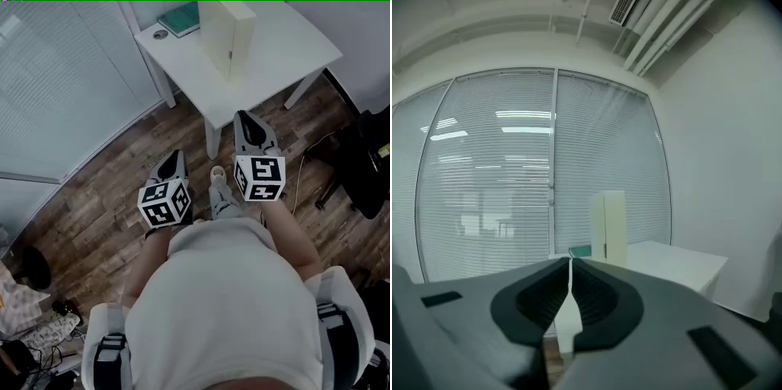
Query: What's the range from the camera to the box at pixel x=608, y=228, in centimeters? Return JSON.
Result: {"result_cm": 30.9}
Query: Is the spot at pixel x=583, y=254 or is the spot at pixel x=583, y=197 the farther one from the camera? Return JSON.
Result: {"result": "spot at pixel x=583, y=197"}
Query: For the spot at pixel x=662, y=160 and the spot at pixel x=634, y=213, whose distance to the camera is larger? Return JSON.
Result: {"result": "spot at pixel x=662, y=160"}
Query: Give the depth of the spot at pixel x=627, y=196 relative to the camera. Give it in centimeters. Return JSON.
Result: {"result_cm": 93.7}
Query: Depth to the spot at pixel x=647, y=143, please. Give it in centimeters. Return JSON.
Result: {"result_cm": 108.4}
Query: What's the camera depth reading for the spot at pixel x=601, y=128, in centimeters? Return JSON.
Result: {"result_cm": 93.8}
